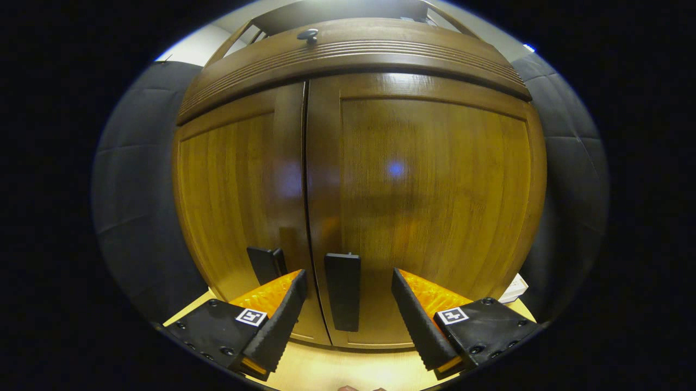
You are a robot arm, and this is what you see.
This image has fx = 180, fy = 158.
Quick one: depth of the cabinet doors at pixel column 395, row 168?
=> In this image, the depth of the cabinet doors at pixel column 395, row 168 is roughly 0.128 m.
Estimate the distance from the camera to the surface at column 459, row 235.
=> The range from the camera to the surface at column 459, row 235 is 0.135 m.
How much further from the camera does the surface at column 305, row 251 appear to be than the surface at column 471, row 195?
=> The surface at column 305, row 251 is farther from the camera than the surface at column 471, row 195 by 0.039 m.
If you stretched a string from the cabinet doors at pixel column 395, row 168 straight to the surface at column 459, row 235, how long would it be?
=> The segment joining the cabinet doors at pixel column 395, row 168 and the surface at column 459, row 235 has a length of 0.094 m.
